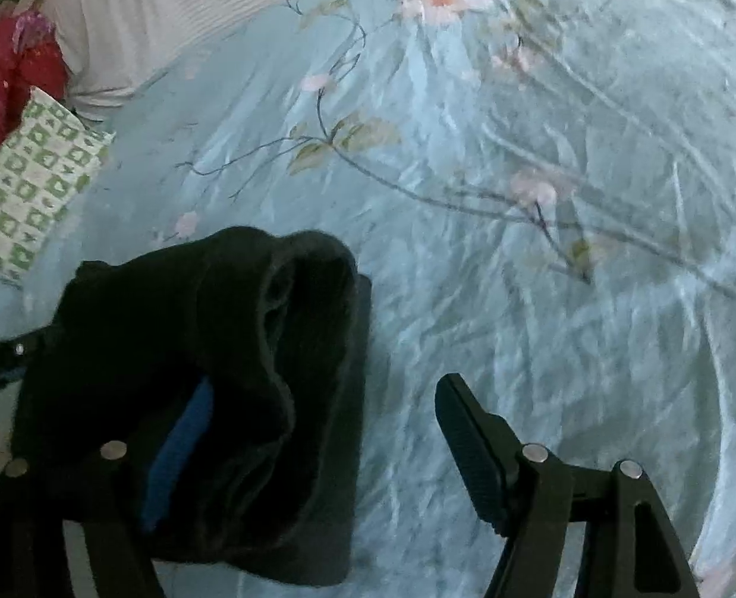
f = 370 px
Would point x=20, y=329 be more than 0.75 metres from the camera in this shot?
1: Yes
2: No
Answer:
2
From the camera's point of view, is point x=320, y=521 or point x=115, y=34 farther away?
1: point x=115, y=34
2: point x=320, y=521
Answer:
1
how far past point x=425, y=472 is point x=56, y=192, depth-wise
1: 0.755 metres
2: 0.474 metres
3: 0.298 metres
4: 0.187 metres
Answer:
3
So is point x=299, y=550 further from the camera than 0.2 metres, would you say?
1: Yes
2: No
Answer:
2
